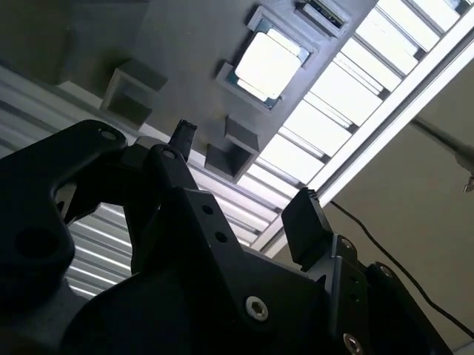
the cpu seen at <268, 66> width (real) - 4.2 centimeters.
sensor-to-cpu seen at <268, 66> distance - 23.0 centimeters.
